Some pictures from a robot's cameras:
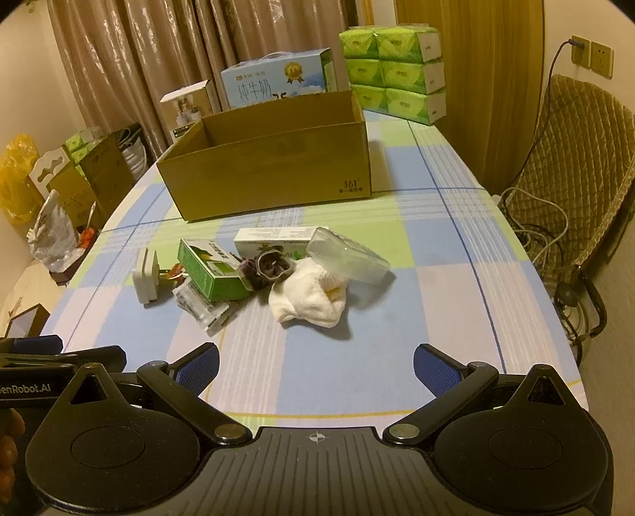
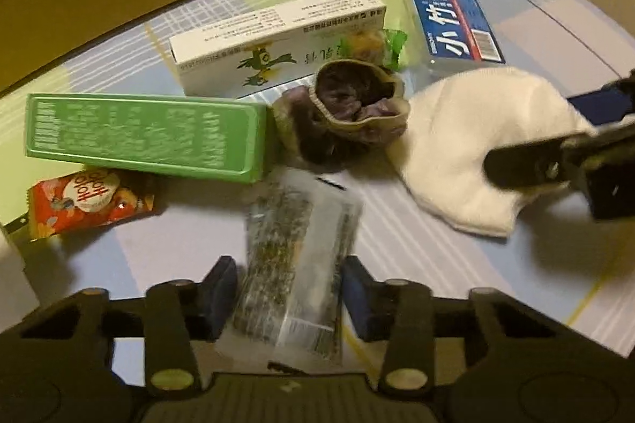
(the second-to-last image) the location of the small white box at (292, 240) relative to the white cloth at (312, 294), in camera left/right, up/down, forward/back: 1.0 inches to the left, 2.3 inches up and 3.3 inches forward
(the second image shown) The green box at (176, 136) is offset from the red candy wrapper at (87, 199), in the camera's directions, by 2.0 inches to the right, 1.0 inches up and 0.9 inches back.
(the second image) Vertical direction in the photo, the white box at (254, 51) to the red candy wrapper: down.
